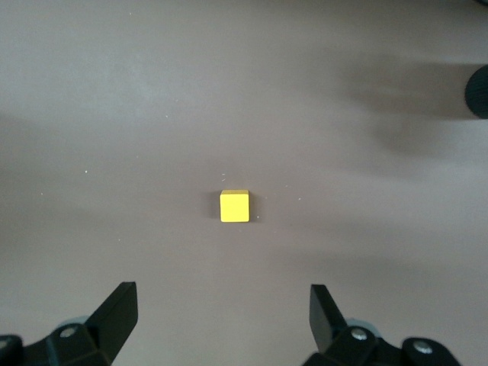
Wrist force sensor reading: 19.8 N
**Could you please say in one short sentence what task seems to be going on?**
The gripper seems to be lining up to pick up a small yellow block.

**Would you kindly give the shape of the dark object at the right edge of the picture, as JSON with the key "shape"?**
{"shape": "round"}

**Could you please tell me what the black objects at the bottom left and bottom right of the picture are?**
The gripper's fingers

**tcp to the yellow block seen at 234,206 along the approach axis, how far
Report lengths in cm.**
35.7 cm more.

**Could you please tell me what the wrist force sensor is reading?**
19.8 N

